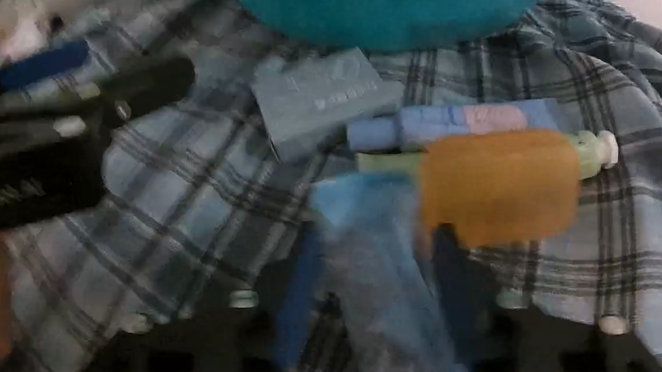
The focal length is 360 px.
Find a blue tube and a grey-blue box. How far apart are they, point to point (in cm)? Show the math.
Blue tube: pixel (455, 123), depth ~ 16.2 cm
Grey-blue box: pixel (320, 99), depth ~ 17.1 cm
Difference in the image plane ~ 6.4 cm
Depth difference = 17.1 - 16.2 = 0.9 cm
Distance = sqrt(difference in the image plane**2 + depth difference**2) = sqrt(6.4**2 + 0.9**2) = 6.5 cm
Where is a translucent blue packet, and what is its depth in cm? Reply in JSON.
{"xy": [390, 322], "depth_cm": 9.8}
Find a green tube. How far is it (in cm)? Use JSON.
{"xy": [595, 152], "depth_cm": 13.4}
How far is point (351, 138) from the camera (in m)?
0.16
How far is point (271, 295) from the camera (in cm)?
8.0
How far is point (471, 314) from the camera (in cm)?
7.4
